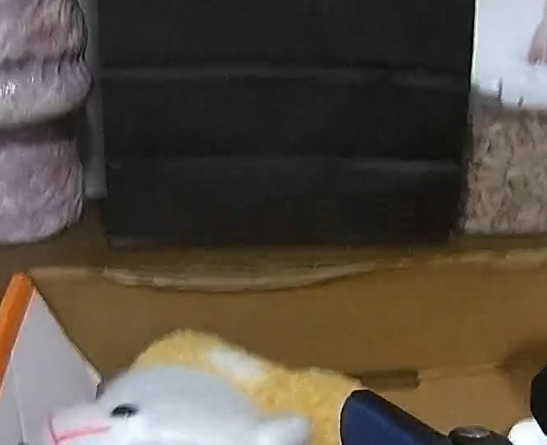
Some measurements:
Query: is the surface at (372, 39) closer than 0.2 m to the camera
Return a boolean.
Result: False
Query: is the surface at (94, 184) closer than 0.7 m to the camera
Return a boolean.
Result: True
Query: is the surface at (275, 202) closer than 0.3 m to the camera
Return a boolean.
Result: False
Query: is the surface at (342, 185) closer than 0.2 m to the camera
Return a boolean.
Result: False
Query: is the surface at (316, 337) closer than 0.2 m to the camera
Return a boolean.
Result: False
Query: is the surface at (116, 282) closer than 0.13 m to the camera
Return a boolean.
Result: False
